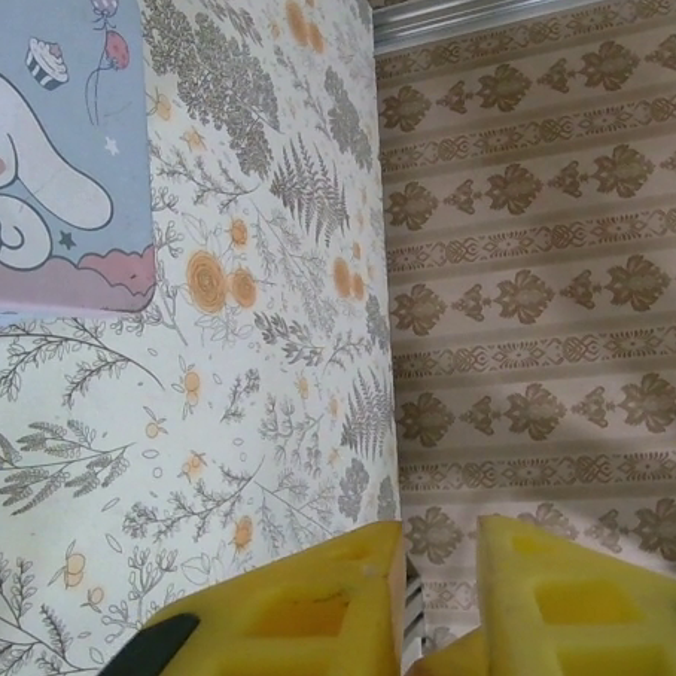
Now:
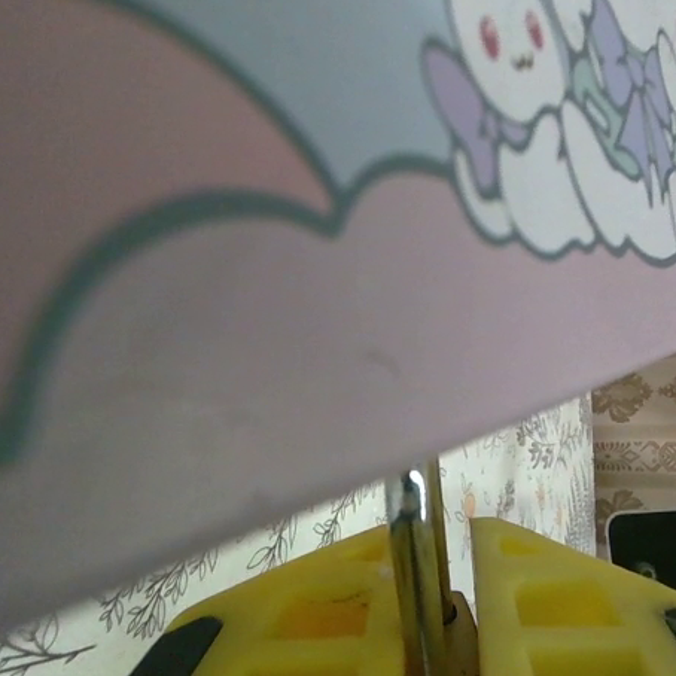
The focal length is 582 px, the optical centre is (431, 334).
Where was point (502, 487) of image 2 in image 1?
[241, 374]
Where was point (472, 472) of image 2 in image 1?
[195, 357]
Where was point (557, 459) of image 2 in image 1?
[329, 360]
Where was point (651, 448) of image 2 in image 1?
[446, 355]
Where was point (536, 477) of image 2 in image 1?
[294, 371]
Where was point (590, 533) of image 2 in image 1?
[387, 428]
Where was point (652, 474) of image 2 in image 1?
[448, 376]
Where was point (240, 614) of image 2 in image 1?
on the gripper
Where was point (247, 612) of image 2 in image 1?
on the gripper
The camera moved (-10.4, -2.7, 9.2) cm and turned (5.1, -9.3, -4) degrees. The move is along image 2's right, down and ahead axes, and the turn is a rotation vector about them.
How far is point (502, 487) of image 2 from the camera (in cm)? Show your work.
Same point in image 1: (241, 374)
Lens distortion: small
With the camera's turn undone = (241, 374) rotated by (-5.1, 9.3, 4) degrees = (336, 414)
Parallax in x = 336 − 502 = -166 px
Pixels from centre = 336 − 431 = -95 px
Depth = (focal length × move right − pixels from centre × move ahead) / parallax = (582 × (-10.4) − (-95) × 9.2) / (-166) = (-6052.8 − (-874)) / (-166) = -5178.8 / (-166) = 31.2 cm
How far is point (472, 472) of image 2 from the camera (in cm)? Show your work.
Same point in image 1: (195, 357)
Lens distortion: small
With the camera's turn undone = (195, 357) rotated by (-5.1, 9.3, 4) degrees = (295, 394)
Parallax in x = 295 − 472 = -177 px
Pixels from centre = 295 − 431 = -136 px
Depth = (focal length × move right − pixels from centre × move ahead) / parallax = (582 × (-10.4) − (-136) × 9.2) / (-177) = (-6052.8 − (-1251.2)) / (-177) = -4801.6 / (-177) = 27.1 cm
